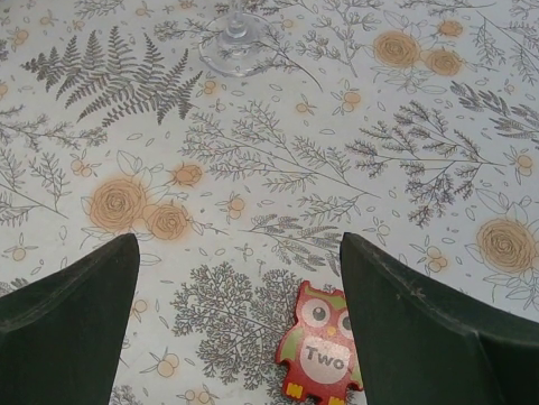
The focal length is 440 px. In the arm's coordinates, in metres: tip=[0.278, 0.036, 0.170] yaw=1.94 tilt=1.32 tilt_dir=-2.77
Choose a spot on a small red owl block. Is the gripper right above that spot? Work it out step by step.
Small red owl block: pixel (317, 350)
Spot straight below the gripper: (245, 319)
Gap right in the picture ≈ 0.044 m
Gap up in the picture ≈ -0.021 m
Picture right, in the arm's axes = (cos(yaw), sin(yaw)) = (cos(1.94), sin(1.94)) = (-0.361, 0.933)
Picture up, in the arm's axes = (-sin(yaw), cos(yaw)) = (-0.933, -0.361)
Move = gap right × picture right + gap up × picture up = 0.044 × (-0.361, 0.933) + (-0.021) × (-0.933, -0.361) = (0.004, 0.049) m
Target = tip + move = (0.278, 0.036) + (0.004, 0.049) = (0.282, 0.085) m
Length of the move = √(0.004² + 0.049²) = 0.049 m
Lined up (within 0.02 m)? 0.049 ≥ 0.02, so no
